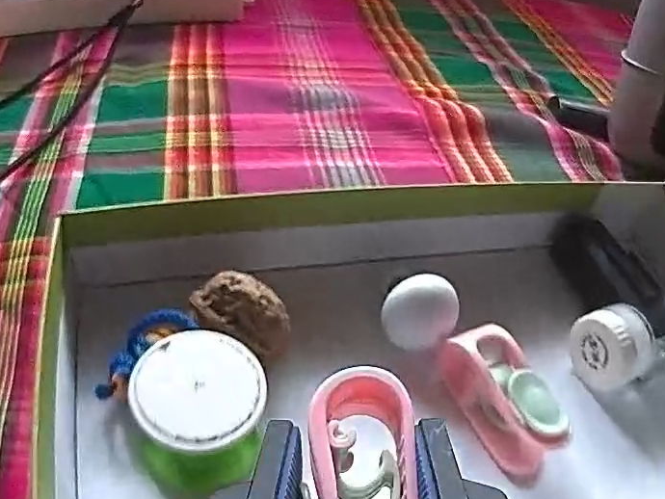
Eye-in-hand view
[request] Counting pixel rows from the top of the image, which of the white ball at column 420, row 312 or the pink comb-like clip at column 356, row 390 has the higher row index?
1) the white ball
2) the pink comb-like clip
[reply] 2
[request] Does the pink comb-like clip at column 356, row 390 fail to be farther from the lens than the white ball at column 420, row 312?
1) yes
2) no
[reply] 1
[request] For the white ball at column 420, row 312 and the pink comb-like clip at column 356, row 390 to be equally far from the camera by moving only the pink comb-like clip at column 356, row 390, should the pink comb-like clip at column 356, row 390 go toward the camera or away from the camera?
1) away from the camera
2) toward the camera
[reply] 1
